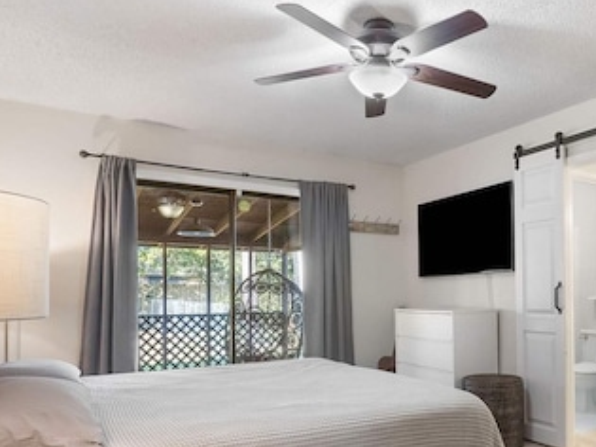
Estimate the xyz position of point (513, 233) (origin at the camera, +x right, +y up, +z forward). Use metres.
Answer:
(1.70, -0.07, 3.92)

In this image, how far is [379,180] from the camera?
5.20 meters

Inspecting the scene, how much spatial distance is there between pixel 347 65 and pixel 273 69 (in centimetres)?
68

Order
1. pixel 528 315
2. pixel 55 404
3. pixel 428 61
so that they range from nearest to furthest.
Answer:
1. pixel 55 404
2. pixel 428 61
3. pixel 528 315

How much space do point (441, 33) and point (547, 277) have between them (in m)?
2.16

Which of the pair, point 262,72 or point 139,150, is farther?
point 139,150

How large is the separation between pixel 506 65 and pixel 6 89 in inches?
121

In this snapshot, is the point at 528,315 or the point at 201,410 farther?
the point at 528,315

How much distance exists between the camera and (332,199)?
4858 mm

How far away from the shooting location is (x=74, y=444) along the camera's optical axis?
5.55ft

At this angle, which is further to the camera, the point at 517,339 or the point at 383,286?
the point at 383,286

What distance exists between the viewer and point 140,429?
1.95 meters

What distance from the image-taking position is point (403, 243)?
5.21 meters

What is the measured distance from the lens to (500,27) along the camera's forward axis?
2.56 m

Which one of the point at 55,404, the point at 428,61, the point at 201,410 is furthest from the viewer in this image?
the point at 428,61

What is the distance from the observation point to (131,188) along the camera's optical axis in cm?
424

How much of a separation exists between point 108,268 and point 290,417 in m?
2.46

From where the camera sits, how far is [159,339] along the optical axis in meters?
4.59

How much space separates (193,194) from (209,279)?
723mm

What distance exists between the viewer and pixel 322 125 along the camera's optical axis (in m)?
4.20

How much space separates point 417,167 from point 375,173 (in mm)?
413

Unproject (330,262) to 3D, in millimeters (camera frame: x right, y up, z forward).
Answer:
(312, -355, 4719)

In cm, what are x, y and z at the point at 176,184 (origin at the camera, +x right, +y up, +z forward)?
(-93, 29, 466)
